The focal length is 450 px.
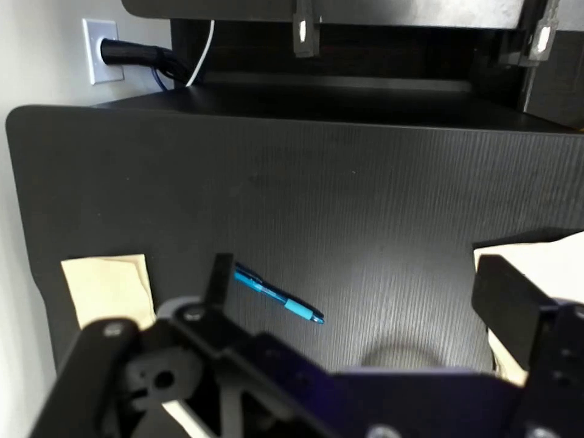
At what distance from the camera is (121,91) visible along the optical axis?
94.5 cm

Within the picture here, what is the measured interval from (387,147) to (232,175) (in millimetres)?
159

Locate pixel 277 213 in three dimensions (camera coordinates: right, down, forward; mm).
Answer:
(-16, -5, 476)

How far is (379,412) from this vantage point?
7.6 centimetres

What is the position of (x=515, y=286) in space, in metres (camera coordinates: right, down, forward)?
(0.067, 0.020, 0.137)

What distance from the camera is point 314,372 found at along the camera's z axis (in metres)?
0.09

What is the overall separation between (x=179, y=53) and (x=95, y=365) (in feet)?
4.11

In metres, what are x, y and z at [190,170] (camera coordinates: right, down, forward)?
(-0.109, -0.052, 0.471)

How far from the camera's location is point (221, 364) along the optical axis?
0.09 meters

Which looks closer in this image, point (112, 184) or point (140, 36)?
point (112, 184)

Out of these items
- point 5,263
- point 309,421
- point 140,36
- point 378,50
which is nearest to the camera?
point 309,421

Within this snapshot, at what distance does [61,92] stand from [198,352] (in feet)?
2.56

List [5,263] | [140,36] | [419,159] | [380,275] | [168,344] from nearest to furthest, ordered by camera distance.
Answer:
[168,344] < [419,159] < [380,275] < [5,263] < [140,36]

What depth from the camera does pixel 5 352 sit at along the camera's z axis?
1.950 feet

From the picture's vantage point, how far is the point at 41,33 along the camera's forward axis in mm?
706

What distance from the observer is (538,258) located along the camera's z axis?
0.46m

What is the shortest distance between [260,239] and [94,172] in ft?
0.65

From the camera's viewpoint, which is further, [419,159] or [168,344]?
[419,159]

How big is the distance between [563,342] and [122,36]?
1055 mm

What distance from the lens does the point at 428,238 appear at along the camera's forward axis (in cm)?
46.6

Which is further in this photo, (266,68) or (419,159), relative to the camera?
(266,68)

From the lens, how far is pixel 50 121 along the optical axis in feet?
1.56

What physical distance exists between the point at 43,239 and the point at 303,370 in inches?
20.92
